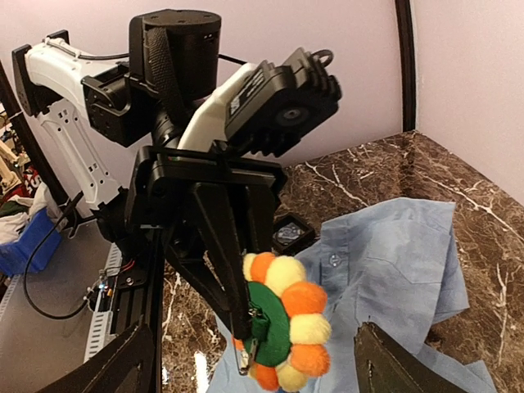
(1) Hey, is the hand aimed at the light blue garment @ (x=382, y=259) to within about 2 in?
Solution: No.
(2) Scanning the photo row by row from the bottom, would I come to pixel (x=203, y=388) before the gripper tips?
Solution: Yes.
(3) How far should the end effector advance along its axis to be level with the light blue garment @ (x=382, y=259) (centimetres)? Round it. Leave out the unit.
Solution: 13
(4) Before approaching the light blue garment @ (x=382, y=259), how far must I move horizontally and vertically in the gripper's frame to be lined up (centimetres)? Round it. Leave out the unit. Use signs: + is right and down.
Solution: [12, 7]
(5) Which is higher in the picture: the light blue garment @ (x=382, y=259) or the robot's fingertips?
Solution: The light blue garment @ (x=382, y=259).
